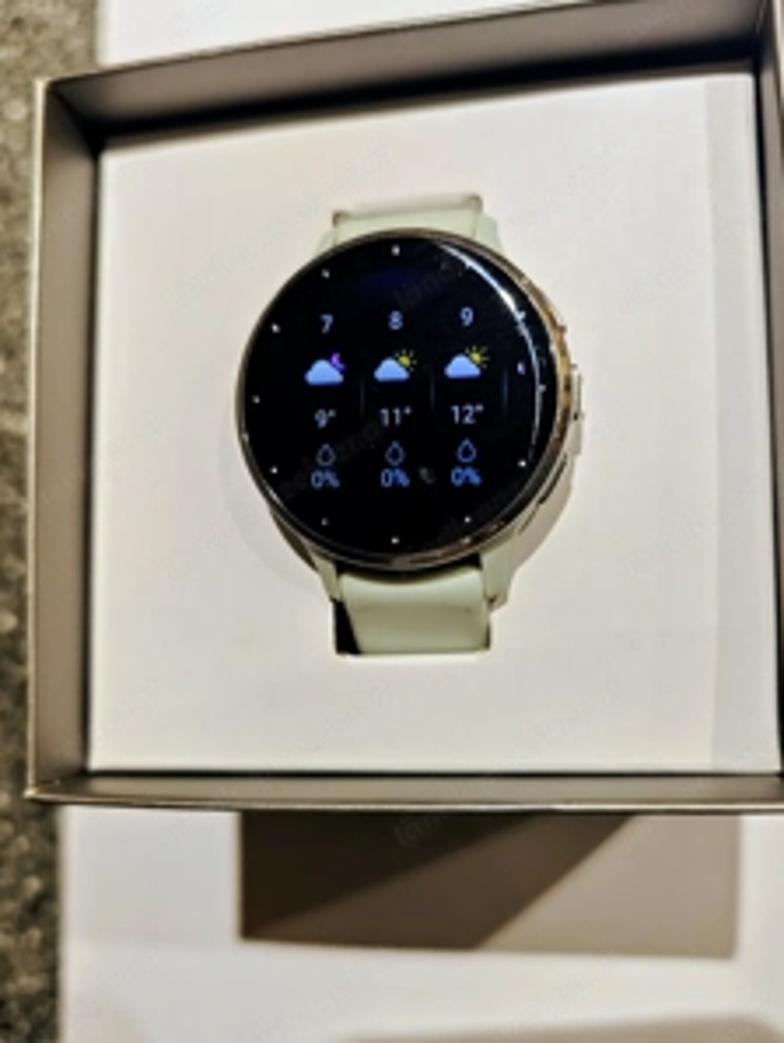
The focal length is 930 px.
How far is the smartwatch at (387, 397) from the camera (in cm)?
13.2
